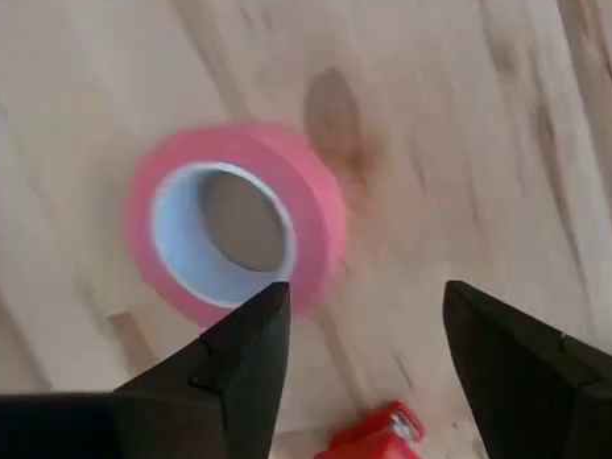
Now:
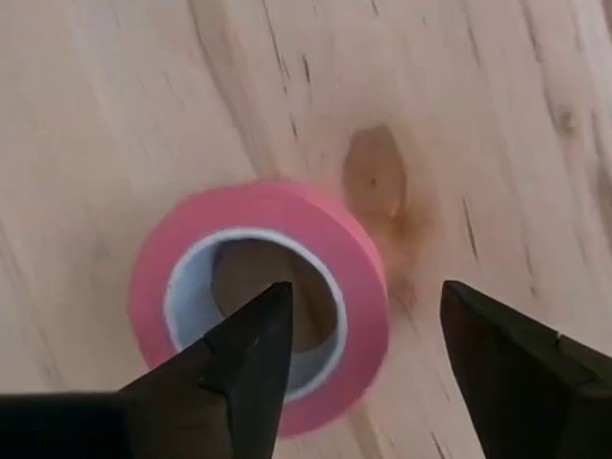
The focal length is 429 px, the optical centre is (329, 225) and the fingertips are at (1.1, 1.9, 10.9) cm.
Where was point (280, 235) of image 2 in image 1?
[242, 170]
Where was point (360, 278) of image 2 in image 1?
[308, 213]
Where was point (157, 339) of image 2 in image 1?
[147, 256]
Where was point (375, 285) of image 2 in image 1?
[319, 221]
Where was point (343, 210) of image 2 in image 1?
[303, 145]
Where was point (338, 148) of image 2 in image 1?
[298, 91]
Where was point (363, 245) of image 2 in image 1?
[312, 186]
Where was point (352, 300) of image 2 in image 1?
[301, 230]
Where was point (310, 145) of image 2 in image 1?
[274, 90]
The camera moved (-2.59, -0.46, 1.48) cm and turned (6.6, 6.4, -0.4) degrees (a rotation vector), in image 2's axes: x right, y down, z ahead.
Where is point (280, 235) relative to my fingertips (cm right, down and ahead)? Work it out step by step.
In image 1: (242, 170)
Lens distortion: small
Corrected for the turn = (242, 170) rotated by (-6.6, -6.4, 0.4) degrees = (192, 218)
Parallax in x = 192 - 280 = -88 px
Pixels from centre = 192 - 329 = -137 px
Depth = (focal length * move right - pixels from centre * move ahead) / parallax = (429 * (-2.59) - (-137) * 1.48) / (-88) = (-1111.11 - (-202.76)) / (-88) = -908.35 / (-88) = 10.3 cm
Right of the camera = (x - centre x) * depth / focal length = (280 - 329) * 10.3 / 429 = -1.2 cm
Down from the camera = (y - centre y) * depth / focal length = (235 - 225) * 10.3 / 429 = 0.2 cm
From the fingertips = (right, down, depth) - fingertips = (-1.2, 0.2, 10.3) - (1.1, 1.9, 10.9) = (-2.3, -1.7, -0.6) cm
Between the fingers? maybe
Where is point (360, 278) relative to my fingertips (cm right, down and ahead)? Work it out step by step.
In image 1: (308, 213)
Lens distortion: small
Corrected for the turn = (308, 213) rotated by (-6.6, -6.4, 0.4) degrees = (259, 262)
Parallax in x = 259 - 360 = -101 px
Pixels from centre = 259 - 329 = -70 px
Depth = (focal length * move right - pixels from centre * move ahead) / parallax = (429 * (-2.59) - (-70) * 1.48) / (-101) = (-1111.11 - (-103.6)) / (-101) = -1007.51 / (-101) = 10.0 cm
Right of the camera = (x - centre x) * depth / focal length = (360 - 329) * 10.0 / 429 = 0.7 cm
Down from the camera = (y - centre y) * depth / focal length = (278 - 225) * 10.0 / 429 = 1.2 cm
From the fingertips = (right, down, depth) - fingertips = (0.7, 1.2, 10.0) - (1.1, 1.9, 10.9) = (-0.4, -0.7, -0.9) cm
Between the fingers? yes
